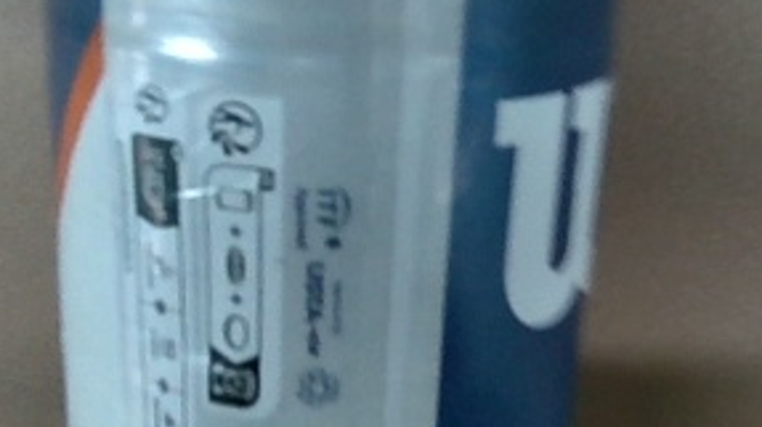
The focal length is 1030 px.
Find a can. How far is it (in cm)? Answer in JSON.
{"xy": [330, 80], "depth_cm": 11.3}
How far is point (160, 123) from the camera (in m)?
0.117
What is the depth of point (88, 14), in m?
0.119
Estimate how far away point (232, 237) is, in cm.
11.9
